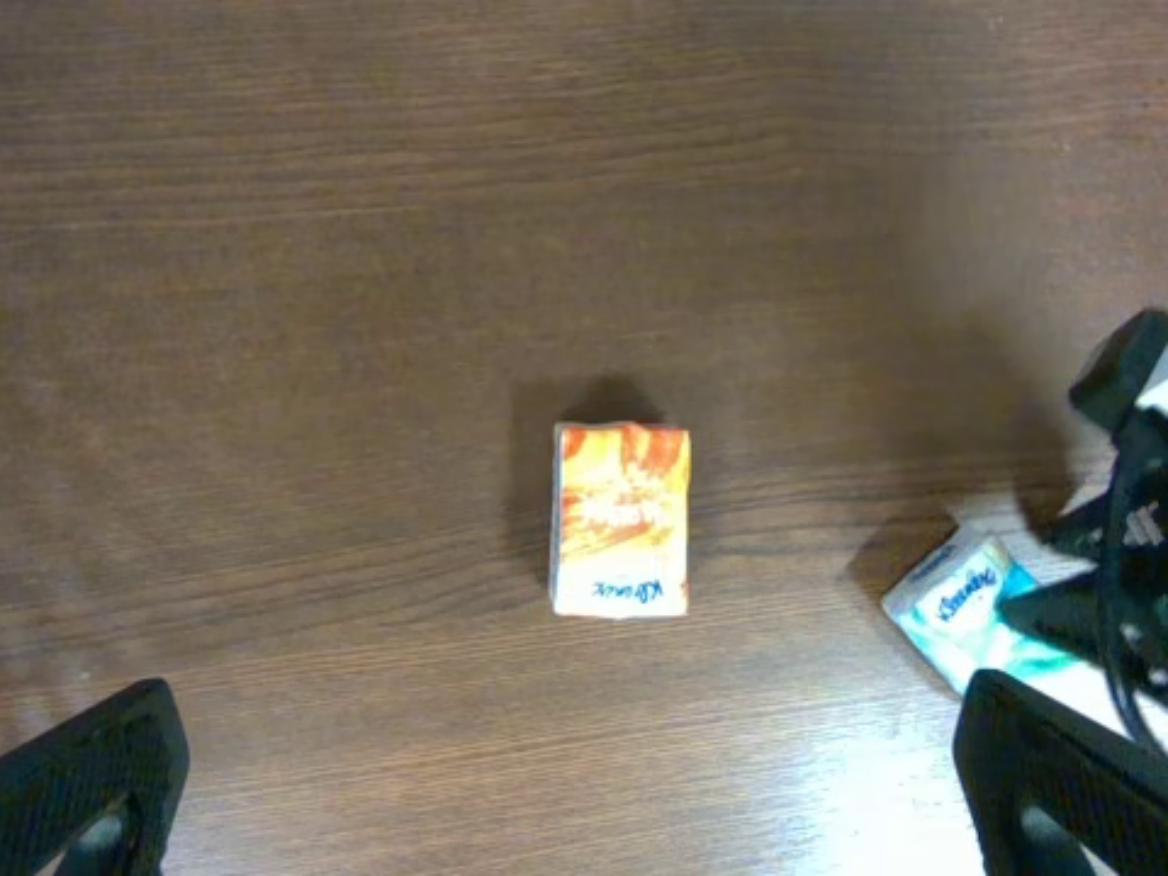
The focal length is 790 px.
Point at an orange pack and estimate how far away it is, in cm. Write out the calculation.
Position in the image: (626, 463)
Edges: (618, 617), (622, 425)
Size in the image = √((622 − 618)² + (617 − 425)²) = 192 px
Actual size ≈ 7.5 cm
Depth = focal length × actual size / size in the image = 790 × 7.5 / 192 = 30.9 cm
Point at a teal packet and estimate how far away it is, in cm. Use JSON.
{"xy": [940, 604], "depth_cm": 33.1}
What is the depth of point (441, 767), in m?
0.336
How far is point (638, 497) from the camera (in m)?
0.308
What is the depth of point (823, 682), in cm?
35.2
